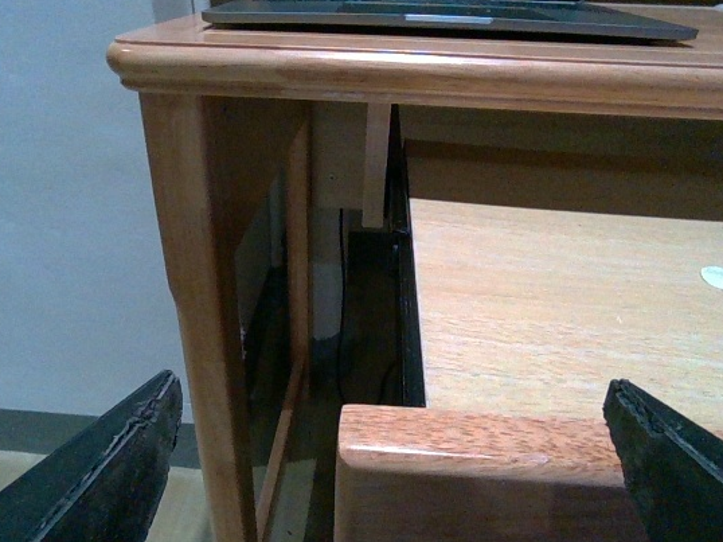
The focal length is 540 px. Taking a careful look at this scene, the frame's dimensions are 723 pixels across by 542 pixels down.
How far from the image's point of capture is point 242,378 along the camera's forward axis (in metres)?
0.463

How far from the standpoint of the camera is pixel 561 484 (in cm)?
13.3

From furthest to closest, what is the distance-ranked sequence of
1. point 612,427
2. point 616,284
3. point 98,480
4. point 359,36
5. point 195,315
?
point 195,315
point 359,36
point 616,284
point 612,427
point 98,480

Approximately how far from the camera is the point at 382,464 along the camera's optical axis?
0.135 metres

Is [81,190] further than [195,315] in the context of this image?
Yes

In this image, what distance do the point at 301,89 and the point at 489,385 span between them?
0.606 feet

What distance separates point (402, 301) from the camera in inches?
9.82

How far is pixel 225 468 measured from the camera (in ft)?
1.538

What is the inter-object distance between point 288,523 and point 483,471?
792mm

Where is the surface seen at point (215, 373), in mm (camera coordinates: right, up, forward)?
(-114, -80, 414)

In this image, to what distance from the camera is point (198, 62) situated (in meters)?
0.279

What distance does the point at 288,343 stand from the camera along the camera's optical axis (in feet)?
3.750

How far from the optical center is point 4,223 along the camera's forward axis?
676 mm

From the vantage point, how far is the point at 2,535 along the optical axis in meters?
0.059

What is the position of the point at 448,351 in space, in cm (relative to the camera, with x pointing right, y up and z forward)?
(3.2, -3.0, 19.7)

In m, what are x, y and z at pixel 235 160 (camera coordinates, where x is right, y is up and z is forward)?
(-0.088, 0.077, 0.376)

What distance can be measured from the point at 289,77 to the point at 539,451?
0.727ft

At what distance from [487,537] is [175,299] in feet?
0.974

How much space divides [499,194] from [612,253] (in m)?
0.082

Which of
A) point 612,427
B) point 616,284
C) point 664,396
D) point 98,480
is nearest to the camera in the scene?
point 98,480

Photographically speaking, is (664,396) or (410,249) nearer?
(664,396)

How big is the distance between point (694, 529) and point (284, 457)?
34.28 inches

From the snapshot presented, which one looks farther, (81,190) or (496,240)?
(81,190)
